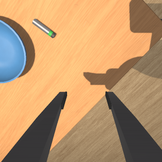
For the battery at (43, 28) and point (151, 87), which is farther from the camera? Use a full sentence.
Seen from the camera, of the battery at (43, 28) and point (151, 87) the further one is point (151, 87).

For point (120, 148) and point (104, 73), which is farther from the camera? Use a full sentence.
Seen from the camera, of point (120, 148) and point (104, 73) the further one is point (120, 148).

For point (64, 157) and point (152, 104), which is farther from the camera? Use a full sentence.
Seen from the camera, of point (64, 157) and point (152, 104) the further one is point (64, 157).

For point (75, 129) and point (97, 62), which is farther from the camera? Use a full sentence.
Seen from the camera, of point (75, 129) and point (97, 62) the further one is point (75, 129).

